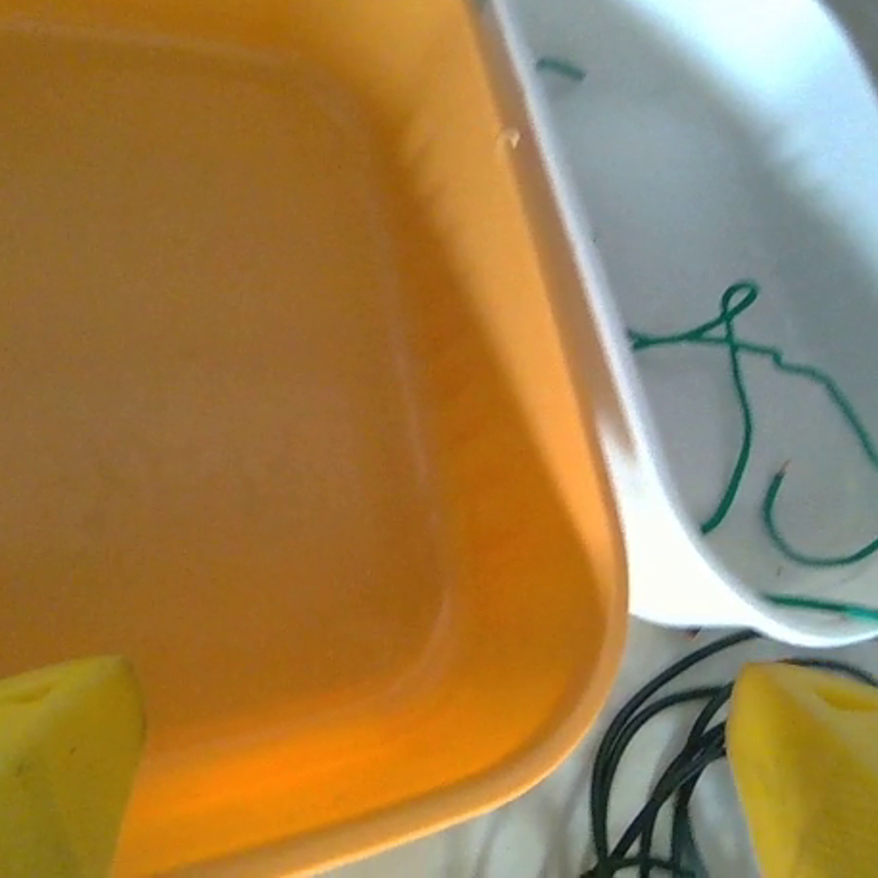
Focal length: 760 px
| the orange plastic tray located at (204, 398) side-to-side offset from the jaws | 6.4 centimeters to the left |
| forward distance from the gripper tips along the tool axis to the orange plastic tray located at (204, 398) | 12.1 centimeters |
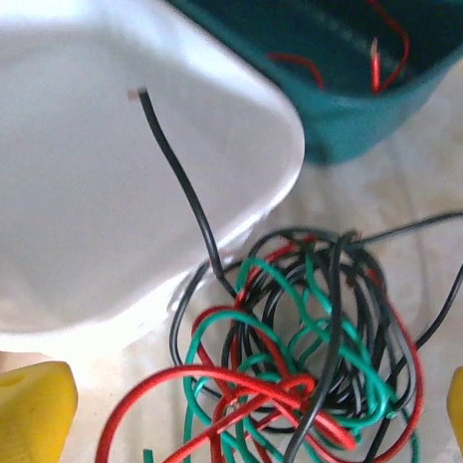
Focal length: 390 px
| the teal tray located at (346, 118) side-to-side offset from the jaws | 4.4 centimeters to the right |
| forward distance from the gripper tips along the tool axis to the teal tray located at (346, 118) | 14.4 centimeters |
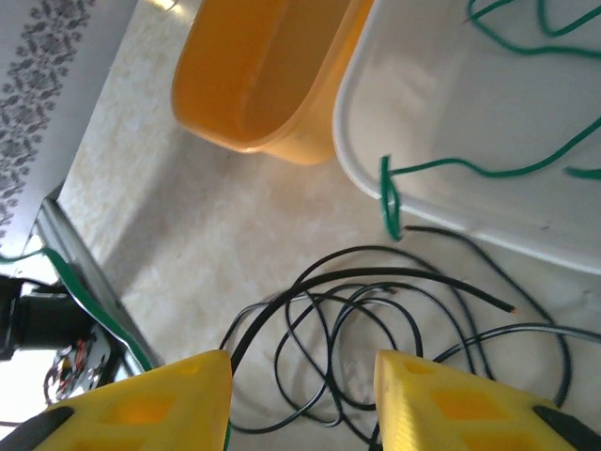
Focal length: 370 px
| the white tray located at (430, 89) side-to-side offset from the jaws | 7.6 centimeters to the right |
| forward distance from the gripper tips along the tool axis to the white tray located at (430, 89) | 15.9 centimeters |
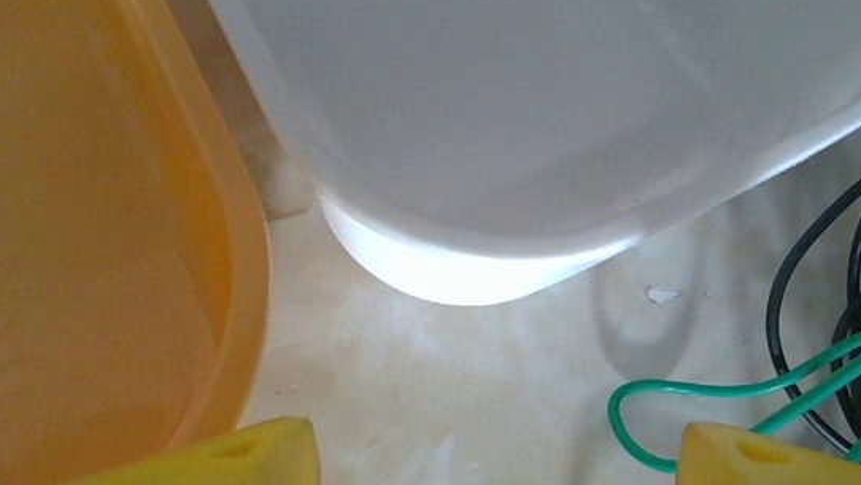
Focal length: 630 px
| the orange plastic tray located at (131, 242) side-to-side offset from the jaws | 9.2 centimeters to the left |
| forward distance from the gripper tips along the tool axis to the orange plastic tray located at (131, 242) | 6.8 centimeters |
